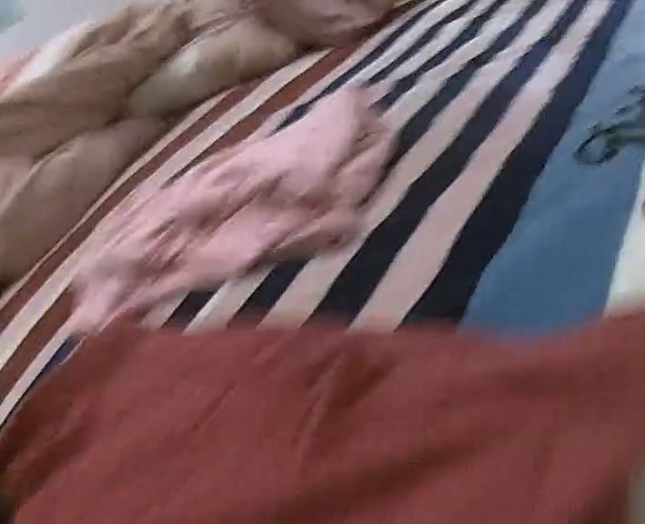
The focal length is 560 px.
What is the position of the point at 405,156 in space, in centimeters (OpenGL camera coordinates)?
(6.2, 8.5, -44.3)

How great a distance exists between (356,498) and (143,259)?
0.324 metres

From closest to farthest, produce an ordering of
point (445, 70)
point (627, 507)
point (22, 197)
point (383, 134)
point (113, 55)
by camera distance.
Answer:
point (627, 507) < point (383, 134) < point (445, 70) < point (22, 197) < point (113, 55)

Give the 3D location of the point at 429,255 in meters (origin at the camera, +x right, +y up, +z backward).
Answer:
(0.060, 0.004, -0.316)

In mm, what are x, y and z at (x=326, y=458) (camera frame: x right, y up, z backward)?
(0, -73, -202)

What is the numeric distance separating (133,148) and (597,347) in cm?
88.2

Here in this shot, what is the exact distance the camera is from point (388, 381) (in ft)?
0.739

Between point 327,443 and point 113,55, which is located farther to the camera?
point 113,55

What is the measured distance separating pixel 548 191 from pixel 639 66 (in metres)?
0.236

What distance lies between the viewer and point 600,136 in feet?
1.156

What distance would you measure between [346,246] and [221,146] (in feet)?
1.317

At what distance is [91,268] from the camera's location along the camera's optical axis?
1.639 ft

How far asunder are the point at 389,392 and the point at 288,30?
33.65 inches

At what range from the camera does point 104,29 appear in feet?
3.438

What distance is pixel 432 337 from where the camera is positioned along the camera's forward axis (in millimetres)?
240

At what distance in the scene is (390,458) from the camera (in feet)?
0.612

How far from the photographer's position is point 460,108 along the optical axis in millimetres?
488

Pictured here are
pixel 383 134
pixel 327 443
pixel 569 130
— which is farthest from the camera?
pixel 383 134

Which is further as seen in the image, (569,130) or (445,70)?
(445,70)

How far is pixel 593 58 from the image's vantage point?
0.489 m

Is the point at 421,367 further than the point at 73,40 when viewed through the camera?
No

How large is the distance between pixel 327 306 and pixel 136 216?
0.282 meters

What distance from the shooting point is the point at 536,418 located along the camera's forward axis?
0.168 metres
